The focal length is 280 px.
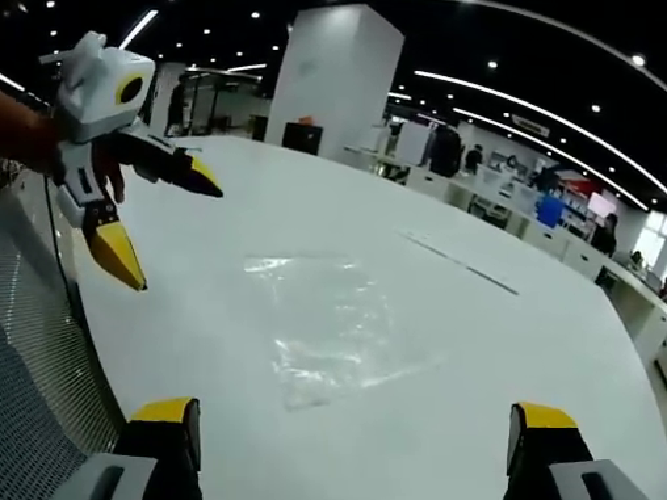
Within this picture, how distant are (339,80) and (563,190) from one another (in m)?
5.150

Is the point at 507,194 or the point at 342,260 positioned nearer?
the point at 342,260

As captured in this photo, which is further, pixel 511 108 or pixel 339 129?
pixel 511 108

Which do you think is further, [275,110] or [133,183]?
[275,110]

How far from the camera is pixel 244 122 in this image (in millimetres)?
5129

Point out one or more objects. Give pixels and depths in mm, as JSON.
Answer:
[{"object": "bag", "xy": [327, 322], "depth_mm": 297}]

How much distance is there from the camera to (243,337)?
247mm

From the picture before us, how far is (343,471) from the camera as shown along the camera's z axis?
5.86 inches

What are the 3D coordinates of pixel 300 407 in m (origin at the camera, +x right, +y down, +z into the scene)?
(-0.028, 0.124, 0.194)

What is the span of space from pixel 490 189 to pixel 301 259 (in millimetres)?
2160

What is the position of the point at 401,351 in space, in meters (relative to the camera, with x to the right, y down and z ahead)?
(0.072, 0.109, 0.278)

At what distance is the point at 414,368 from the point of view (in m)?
0.258

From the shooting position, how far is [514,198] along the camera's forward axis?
2.078 metres

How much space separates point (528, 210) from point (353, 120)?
191.6 centimetres

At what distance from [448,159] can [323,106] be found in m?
1.274

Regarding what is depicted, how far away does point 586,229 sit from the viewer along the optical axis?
10.497ft

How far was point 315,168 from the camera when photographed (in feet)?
3.587

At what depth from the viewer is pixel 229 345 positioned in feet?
0.766
